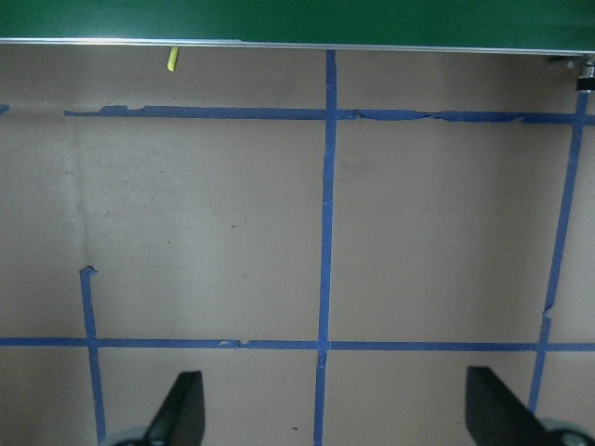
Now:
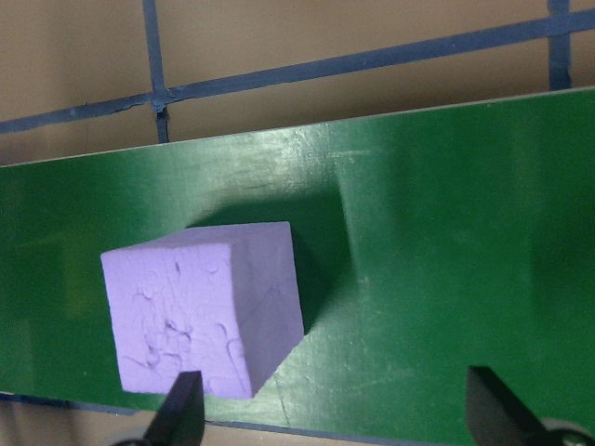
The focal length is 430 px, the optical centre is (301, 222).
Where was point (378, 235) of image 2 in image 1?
out of view
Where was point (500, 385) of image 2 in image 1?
on the gripper
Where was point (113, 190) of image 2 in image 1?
out of view
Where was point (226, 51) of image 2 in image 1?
out of view
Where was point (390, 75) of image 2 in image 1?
out of view
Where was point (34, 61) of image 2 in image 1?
out of view
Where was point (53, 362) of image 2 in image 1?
out of view
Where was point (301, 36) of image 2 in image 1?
out of view
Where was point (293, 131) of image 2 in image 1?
out of view
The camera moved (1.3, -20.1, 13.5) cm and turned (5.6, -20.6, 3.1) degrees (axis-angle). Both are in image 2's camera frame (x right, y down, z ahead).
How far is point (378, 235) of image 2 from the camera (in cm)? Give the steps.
In image 1: out of view, so can't triangulate
Depth by eye ≈ 19.0 cm
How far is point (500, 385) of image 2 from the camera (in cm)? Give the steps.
In image 1: it moves with the camera, so can't triangulate
Depth by eye ≈ 13.0 cm
